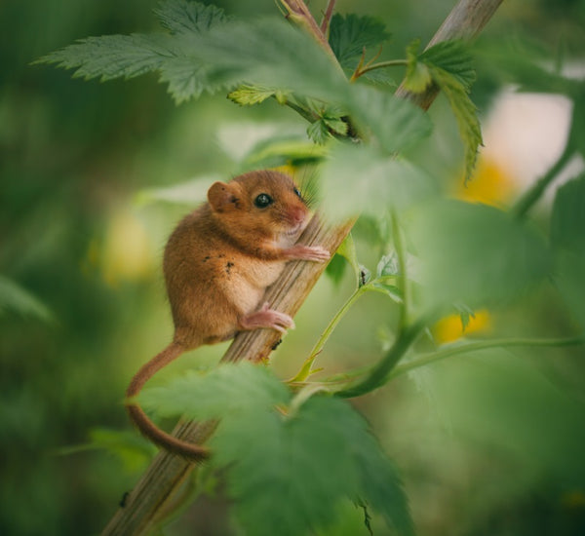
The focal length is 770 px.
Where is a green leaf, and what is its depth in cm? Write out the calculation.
Location: (210, 55)
Edge pixels: (43, 57), (341, 75)
Apparent span = √((341 - 43)² + (75 - 57)²) = 299 px
True span ≈ 7.2 cm
Distance = focal length · true span / apparent span = 770 · 7.2 / 299 = 18.5 cm
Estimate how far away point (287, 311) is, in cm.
24.4
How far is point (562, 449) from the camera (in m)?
0.18
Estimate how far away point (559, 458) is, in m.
0.18
